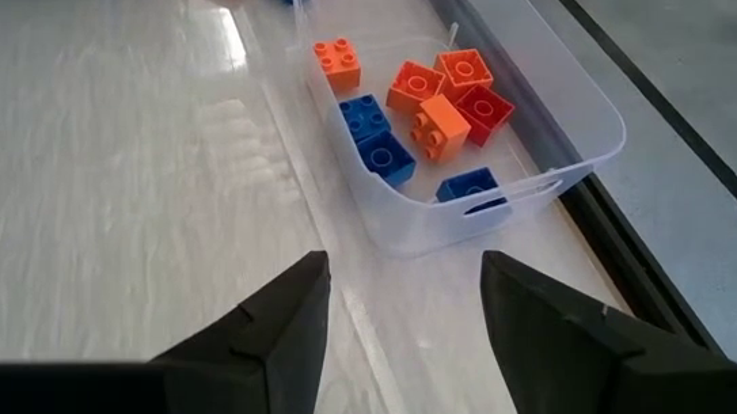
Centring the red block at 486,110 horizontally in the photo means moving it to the left.
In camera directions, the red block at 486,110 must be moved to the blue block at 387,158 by 0.072 metres left, 0.037 metres down and 0.035 metres back.
